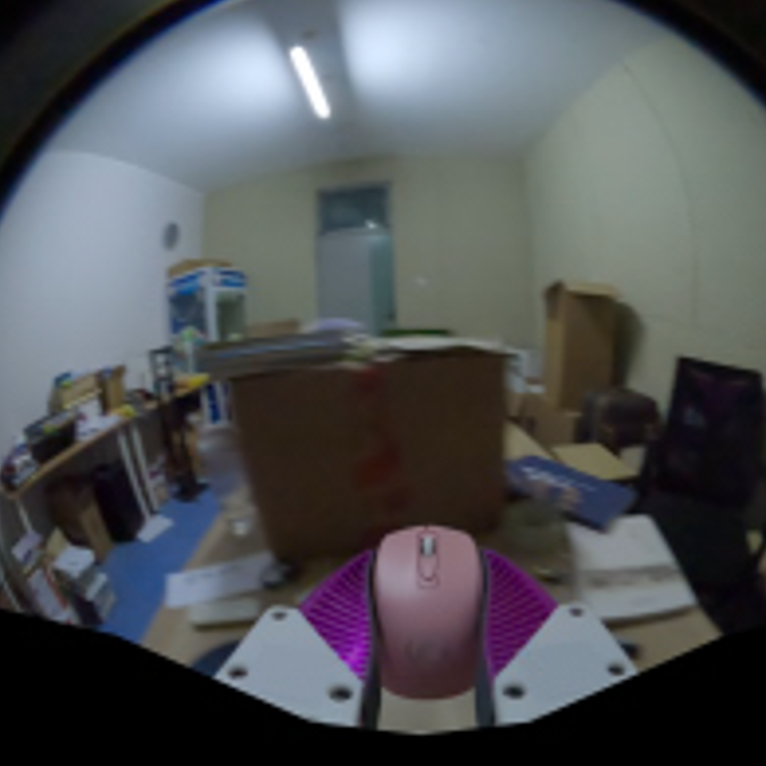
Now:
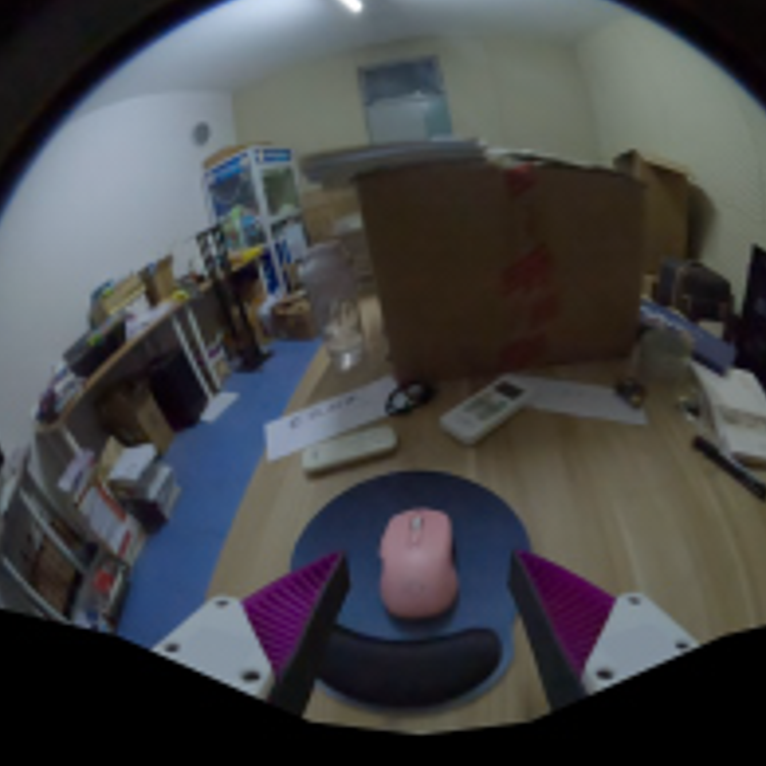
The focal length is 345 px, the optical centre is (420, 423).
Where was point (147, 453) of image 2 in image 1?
[87, 557]
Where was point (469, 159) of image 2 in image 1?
[328, 361]
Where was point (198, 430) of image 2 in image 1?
[134, 546]
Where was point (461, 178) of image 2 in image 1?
[313, 383]
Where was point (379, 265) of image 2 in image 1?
[247, 461]
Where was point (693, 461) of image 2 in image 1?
hidden
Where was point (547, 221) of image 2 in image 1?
[395, 419]
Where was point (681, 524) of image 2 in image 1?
hidden
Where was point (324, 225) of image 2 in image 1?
hidden
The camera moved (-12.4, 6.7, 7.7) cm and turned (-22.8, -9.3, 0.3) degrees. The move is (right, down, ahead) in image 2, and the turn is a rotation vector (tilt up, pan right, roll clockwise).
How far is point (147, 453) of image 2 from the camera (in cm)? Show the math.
Same point in image 1: (87, 557)
Lens distortion: too large to triangulate
Estimated depth ≈ 118.8 cm
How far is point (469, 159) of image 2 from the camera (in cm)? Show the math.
Same point in image 1: (328, 361)
Lens distortion: too large to triangulate
Estimated depth ≈ 34.0 cm
